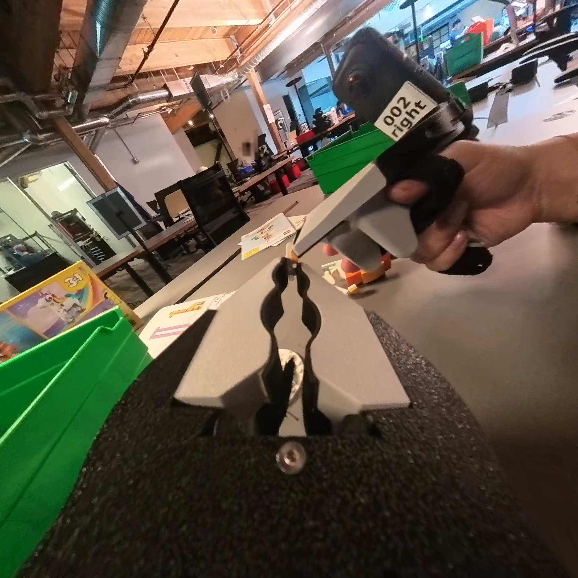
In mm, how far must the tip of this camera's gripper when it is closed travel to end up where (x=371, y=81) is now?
160

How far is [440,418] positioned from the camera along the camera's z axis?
0.060 metres

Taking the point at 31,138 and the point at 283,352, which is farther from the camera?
the point at 31,138

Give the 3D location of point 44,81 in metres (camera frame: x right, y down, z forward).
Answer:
(-3.314, -2.820, 3.289)

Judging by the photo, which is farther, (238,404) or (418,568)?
(238,404)

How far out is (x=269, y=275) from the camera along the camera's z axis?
11.6 cm

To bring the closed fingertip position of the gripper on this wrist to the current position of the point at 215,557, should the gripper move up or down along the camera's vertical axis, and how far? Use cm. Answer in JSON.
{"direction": "down", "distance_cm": 5.7}

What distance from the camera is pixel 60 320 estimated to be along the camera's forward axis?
0.363m

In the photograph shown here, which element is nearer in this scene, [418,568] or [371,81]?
[418,568]

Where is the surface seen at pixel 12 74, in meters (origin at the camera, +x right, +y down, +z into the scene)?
(-3.775, -2.929, 3.307)

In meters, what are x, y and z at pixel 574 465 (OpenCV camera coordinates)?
(0.121, 0.075, 0.103)

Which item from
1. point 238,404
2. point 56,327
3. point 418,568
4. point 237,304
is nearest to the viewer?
point 418,568

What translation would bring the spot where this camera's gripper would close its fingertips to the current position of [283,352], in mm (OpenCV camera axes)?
(-6, 75, 75)

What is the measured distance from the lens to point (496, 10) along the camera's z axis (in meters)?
3.676

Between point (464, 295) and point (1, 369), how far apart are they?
0.423 m

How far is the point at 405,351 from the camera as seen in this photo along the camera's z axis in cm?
7.9

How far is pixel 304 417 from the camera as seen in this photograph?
17.1cm

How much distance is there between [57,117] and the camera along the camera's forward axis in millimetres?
3680

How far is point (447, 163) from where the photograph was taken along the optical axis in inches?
5.51

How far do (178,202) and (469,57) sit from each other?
12.125 feet

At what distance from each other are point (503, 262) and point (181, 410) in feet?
0.860

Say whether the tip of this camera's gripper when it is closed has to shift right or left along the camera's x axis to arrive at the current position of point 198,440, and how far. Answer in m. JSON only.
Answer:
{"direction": "left", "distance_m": 0.020}

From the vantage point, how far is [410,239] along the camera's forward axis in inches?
5.89

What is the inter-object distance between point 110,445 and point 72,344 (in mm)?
243

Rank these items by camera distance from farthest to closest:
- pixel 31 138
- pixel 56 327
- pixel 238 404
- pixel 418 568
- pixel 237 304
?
pixel 31 138 → pixel 56 327 → pixel 237 304 → pixel 238 404 → pixel 418 568

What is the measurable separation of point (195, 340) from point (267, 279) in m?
0.044

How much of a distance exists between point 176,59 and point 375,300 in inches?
279.00
